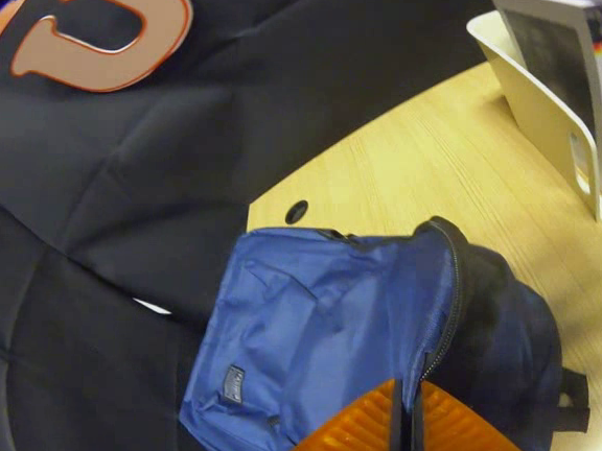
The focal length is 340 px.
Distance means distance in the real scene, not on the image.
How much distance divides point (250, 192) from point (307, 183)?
0.153 m

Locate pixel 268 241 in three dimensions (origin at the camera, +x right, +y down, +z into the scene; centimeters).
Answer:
(-4.3, 2.3, 43.4)

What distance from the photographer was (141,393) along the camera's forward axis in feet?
1.859

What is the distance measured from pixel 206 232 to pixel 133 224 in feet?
0.591

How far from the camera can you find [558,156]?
28.0cm

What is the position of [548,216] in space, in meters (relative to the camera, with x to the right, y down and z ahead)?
(0.273, -0.017, 0.299)

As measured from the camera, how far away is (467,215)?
38.2 centimetres

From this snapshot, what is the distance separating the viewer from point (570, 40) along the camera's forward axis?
154 millimetres

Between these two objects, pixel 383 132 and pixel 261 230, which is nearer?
pixel 261 230

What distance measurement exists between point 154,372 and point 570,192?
83.4 centimetres

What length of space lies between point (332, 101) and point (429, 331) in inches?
22.15

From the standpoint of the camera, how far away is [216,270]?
2.757 feet

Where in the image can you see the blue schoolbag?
(326, 339)

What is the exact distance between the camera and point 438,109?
54.3 centimetres

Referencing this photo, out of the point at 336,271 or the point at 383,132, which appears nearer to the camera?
the point at 336,271

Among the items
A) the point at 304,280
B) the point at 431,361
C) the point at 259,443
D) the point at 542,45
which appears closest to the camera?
the point at 431,361

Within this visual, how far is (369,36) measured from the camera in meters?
0.480

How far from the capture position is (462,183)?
1.371 ft
